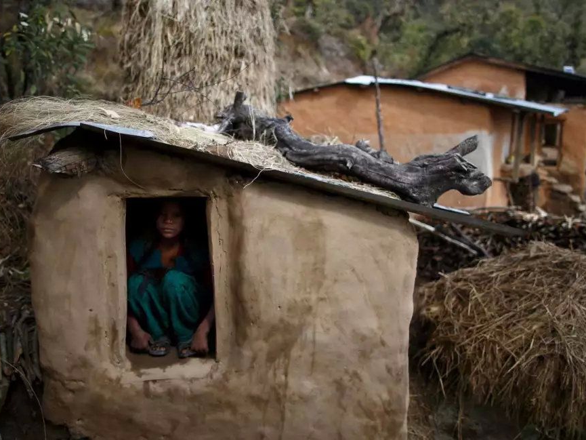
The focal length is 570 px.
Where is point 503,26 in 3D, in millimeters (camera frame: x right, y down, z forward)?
(7478, -6875, 20210)

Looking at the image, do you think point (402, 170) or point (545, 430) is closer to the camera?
point (402, 170)

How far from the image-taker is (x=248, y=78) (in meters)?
7.11

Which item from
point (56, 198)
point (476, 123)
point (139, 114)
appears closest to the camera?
point (56, 198)

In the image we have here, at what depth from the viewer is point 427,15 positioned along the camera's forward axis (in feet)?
76.3

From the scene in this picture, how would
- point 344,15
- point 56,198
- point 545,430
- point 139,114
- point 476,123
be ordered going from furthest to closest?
point 344,15, point 476,123, point 545,430, point 139,114, point 56,198

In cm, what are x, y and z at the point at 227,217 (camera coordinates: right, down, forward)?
(-44, -1, 388)

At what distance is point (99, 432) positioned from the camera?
13.0ft

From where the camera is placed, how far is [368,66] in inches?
742

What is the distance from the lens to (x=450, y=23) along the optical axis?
70.3 ft

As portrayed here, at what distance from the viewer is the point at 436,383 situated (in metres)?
6.32

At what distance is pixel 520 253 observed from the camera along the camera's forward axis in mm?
6537

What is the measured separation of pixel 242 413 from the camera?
3.99 meters

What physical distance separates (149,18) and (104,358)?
4.37m

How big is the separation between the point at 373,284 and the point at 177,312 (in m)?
1.48

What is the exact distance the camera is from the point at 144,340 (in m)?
4.23

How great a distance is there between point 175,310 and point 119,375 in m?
0.60

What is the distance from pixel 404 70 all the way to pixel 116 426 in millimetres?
17670

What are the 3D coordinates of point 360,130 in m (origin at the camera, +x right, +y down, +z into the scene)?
(1.25, -1.65, 10.58)

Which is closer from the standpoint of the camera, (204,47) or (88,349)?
(88,349)

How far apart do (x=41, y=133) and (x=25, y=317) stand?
76.2 inches

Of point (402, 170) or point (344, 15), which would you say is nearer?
point (402, 170)

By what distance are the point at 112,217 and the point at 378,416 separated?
2.30 m
